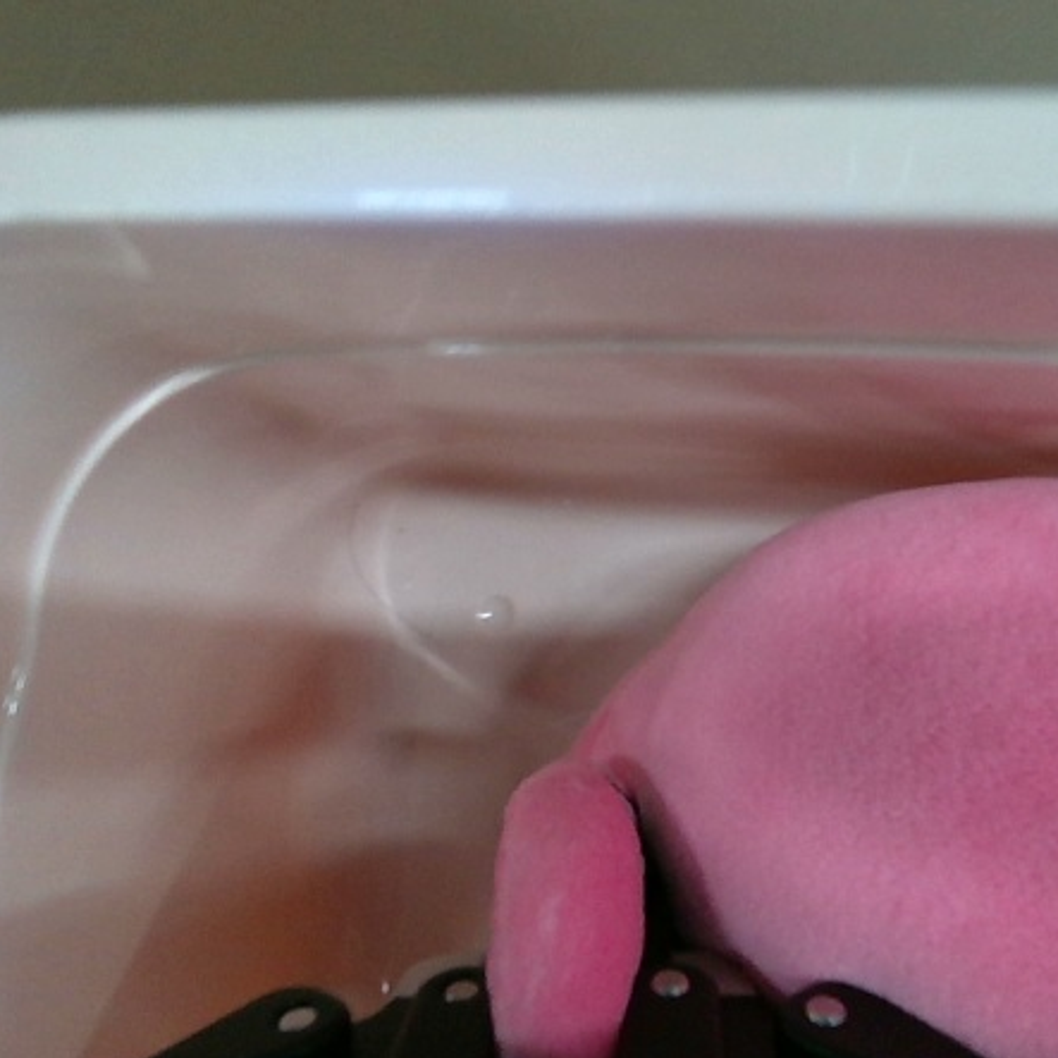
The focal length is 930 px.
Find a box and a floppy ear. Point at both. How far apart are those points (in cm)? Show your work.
Box: at (321, 435), depth ≈ 18.4 cm
Floppy ear: at (564, 954), depth ≈ 10.7 cm
Difference across the image ≈ 9.1 cm
Depth difference = 18.4 - 10.7 = 7.7 cm
Total distance = √(difference across the image² + depth difference²) = √(9.1² + 7.7²) = 11.9 cm
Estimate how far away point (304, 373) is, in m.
0.148
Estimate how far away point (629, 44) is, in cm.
23.1
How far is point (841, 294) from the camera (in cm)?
10.0
